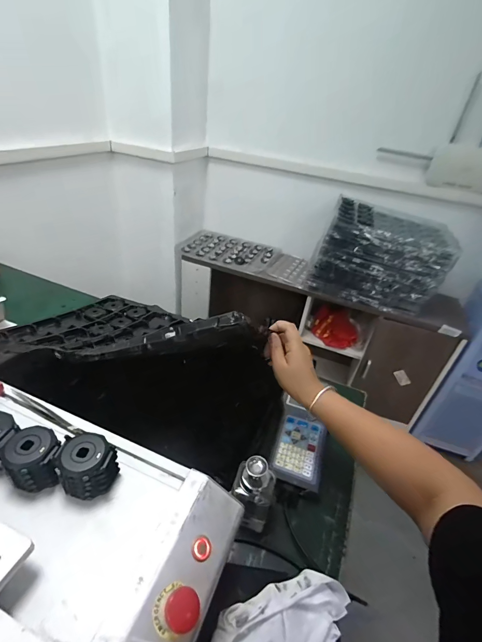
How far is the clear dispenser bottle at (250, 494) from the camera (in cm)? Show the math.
Endpoints: (263, 457), (242, 526)
True size ≈ 9.9 cm
Size in the image = √((263 - 242)² + (526 - 457)²) = 72 px
Focal length ≈ 320 px
Depth = focal length · true size / size in the image = 320 · 9.9 / 72 = 44.0 cm
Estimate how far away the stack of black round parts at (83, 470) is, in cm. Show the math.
Endpoints: (87, 432), (87, 500)
True size ≈ 7.1 cm
Size in the image = 500 - 432 = 68 px
Depth = focal length · true size / size in the image = 320 · 7.1 / 68 = 33.4 cm
